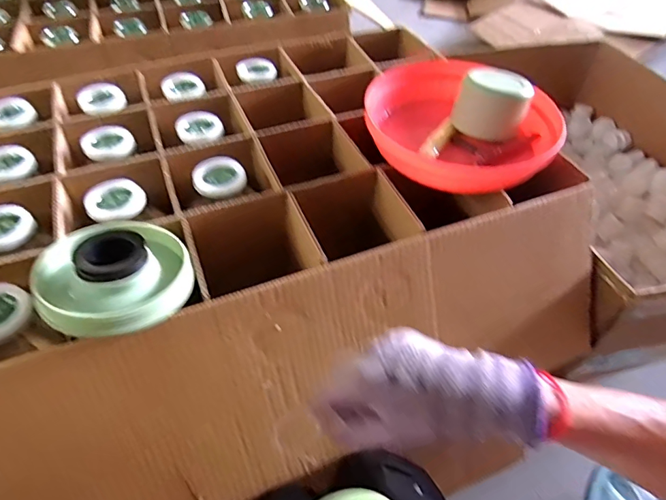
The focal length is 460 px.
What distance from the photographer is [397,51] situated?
0.838 m

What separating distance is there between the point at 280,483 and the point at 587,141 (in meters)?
1.074

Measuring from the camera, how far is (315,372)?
1.524ft

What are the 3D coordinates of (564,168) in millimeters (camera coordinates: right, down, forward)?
(291, -102, 575)

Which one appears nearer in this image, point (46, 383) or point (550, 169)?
point (46, 383)

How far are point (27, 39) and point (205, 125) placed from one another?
423 millimetres

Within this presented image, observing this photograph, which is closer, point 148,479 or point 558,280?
point 148,479

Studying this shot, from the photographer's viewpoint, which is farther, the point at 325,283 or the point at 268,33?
the point at 268,33

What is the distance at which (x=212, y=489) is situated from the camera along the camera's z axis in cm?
45.5

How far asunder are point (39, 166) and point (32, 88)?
0.171 meters

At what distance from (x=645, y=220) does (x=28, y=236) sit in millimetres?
988

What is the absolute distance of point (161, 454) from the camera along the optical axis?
424mm

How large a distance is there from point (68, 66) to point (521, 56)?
1.004 meters

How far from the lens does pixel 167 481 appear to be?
43.3cm

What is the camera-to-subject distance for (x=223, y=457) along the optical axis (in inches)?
17.72

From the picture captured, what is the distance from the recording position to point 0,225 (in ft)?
1.535

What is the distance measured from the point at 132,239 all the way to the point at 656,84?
3.550 ft

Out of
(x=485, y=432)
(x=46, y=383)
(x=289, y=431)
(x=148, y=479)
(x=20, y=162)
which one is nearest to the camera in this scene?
(x=485, y=432)

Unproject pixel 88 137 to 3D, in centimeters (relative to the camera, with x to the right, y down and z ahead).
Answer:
(-30.0, -13.9, 56.2)

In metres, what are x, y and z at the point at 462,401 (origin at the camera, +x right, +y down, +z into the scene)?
(0.083, 0.098, 0.295)

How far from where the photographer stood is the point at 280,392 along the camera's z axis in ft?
1.494

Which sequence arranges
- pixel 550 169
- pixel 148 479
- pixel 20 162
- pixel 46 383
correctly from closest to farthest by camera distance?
1. pixel 46 383
2. pixel 148 479
3. pixel 20 162
4. pixel 550 169

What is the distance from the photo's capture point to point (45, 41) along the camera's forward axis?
754 mm
